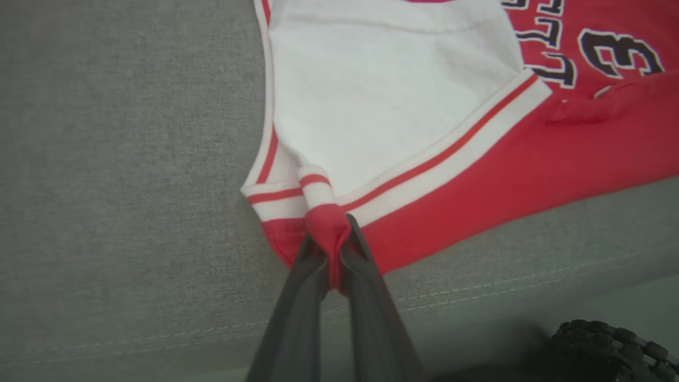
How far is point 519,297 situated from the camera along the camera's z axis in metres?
0.137

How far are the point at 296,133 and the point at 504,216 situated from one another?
0.390 ft

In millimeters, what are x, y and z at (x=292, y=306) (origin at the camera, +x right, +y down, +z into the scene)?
(-12, 26, 65)

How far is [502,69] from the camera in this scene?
142 mm

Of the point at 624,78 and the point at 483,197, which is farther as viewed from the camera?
the point at 624,78

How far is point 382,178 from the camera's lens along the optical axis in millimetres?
131

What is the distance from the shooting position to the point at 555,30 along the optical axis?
15.9 cm

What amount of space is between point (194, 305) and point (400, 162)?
12.0cm

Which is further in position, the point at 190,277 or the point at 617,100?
the point at 617,100

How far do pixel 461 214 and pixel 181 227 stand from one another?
5.40 inches

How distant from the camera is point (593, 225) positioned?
0.489 ft

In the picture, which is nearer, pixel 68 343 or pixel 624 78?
pixel 68 343

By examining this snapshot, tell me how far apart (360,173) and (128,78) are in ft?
0.408

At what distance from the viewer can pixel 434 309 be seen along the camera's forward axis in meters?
0.133

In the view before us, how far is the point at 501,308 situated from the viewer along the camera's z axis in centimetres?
13.5

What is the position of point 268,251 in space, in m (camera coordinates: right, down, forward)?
(-0.034, 0.023, 0.124)

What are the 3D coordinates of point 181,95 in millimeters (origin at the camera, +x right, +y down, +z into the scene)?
(-78, -53, 126)

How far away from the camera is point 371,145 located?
0.439 feet

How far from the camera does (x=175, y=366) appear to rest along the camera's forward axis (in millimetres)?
115

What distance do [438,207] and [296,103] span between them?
0.295ft

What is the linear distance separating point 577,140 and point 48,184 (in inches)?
10.86
